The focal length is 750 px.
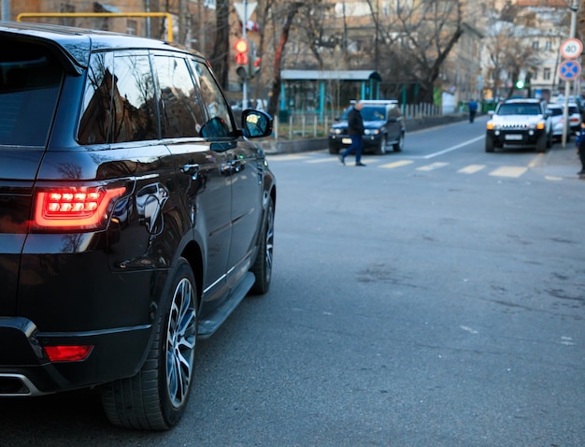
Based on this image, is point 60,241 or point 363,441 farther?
point 363,441

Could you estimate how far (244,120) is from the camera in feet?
19.4

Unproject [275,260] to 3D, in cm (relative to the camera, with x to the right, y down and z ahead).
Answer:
(-19, 40, 805)

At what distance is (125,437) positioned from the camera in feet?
11.7

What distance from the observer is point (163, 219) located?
341 centimetres

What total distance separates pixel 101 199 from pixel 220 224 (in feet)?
4.91

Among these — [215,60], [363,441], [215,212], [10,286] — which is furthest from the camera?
[215,60]

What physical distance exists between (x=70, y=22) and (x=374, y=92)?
22288mm

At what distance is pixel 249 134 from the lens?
582 cm

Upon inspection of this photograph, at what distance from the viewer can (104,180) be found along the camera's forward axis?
9.91 ft

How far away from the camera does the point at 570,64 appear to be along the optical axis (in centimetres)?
2423

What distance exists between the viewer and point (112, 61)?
3480mm

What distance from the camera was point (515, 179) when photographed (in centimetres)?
1784

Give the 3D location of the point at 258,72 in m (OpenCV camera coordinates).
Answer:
(-1.23, -5.46, 26.98)

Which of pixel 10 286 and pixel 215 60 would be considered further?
pixel 215 60

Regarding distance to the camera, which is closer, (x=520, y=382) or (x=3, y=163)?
(x=3, y=163)

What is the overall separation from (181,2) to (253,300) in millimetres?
19608

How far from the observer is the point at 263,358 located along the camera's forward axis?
4.86 meters

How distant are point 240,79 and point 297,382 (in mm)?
19112

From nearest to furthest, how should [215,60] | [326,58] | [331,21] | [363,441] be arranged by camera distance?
[363,441] < [215,60] < [326,58] < [331,21]

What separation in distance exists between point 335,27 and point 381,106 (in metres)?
37.1

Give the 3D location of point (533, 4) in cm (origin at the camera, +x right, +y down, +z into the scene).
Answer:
(1258, -1146, 3900)

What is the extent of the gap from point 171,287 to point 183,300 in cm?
30
